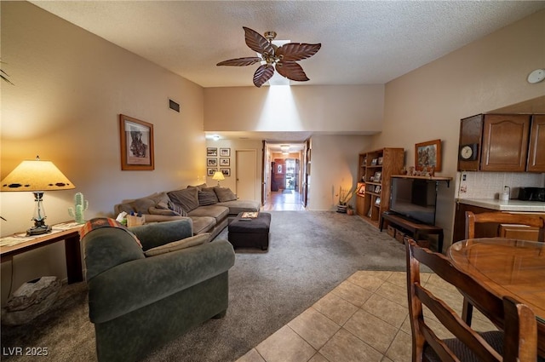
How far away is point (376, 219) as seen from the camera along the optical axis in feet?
14.5

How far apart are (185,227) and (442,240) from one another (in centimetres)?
371

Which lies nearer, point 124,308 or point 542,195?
point 124,308

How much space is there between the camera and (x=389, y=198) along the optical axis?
3.86m

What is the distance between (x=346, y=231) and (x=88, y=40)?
4928 mm

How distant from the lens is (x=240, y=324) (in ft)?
4.98

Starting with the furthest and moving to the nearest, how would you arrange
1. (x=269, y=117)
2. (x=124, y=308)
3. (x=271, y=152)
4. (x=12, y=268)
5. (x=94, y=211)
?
1. (x=271, y=152)
2. (x=269, y=117)
3. (x=94, y=211)
4. (x=12, y=268)
5. (x=124, y=308)

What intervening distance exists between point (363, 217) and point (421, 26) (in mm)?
3784

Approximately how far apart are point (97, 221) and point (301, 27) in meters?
3.01

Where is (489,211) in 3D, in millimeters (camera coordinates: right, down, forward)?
(2593, 367, 2215)

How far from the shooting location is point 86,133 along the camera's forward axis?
2.31 m

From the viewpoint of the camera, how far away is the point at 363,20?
2.28m

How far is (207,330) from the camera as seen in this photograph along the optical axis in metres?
1.47

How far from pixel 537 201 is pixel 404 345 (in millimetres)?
2877

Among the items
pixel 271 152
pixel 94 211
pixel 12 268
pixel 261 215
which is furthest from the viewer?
pixel 271 152

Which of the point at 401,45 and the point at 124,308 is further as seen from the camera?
the point at 401,45

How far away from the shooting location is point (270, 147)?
843cm

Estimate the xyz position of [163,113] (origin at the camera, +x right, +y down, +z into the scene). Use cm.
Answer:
(-206, -128, 351)

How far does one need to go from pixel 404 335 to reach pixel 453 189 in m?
2.43

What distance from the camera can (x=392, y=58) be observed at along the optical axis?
3141mm

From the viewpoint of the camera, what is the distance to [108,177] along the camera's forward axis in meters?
2.57

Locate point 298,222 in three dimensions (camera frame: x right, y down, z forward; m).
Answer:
(0.59, 0.95, 4.23)

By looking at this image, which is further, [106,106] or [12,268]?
[106,106]
